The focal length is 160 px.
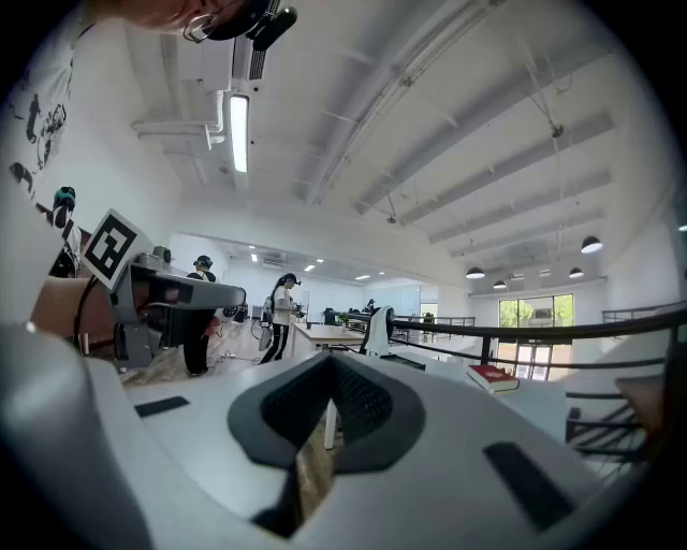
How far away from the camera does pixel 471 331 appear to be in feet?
3.344

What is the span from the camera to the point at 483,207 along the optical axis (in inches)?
128.56

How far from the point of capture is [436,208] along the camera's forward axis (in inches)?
142.42

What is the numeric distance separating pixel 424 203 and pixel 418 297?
3.788m

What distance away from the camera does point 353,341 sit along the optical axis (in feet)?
6.347

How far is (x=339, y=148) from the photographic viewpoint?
2.170m

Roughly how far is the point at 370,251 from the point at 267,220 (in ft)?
8.836

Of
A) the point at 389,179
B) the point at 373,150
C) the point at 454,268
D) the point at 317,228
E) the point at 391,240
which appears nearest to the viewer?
the point at 373,150

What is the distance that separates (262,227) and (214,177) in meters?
1.651

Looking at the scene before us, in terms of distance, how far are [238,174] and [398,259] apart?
14.766 feet

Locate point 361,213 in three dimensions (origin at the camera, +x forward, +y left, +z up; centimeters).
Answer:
(412.5, -61.8, 161.6)

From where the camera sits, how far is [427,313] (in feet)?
19.110

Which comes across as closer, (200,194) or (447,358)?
(200,194)

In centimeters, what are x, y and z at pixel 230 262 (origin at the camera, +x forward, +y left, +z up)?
(643.0, 477.9, 50.7)

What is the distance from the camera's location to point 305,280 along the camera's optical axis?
673.7 cm

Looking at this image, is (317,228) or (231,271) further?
(231,271)

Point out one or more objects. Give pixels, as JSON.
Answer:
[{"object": "red book", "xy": [495, 376]}]

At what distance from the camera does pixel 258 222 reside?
3300mm
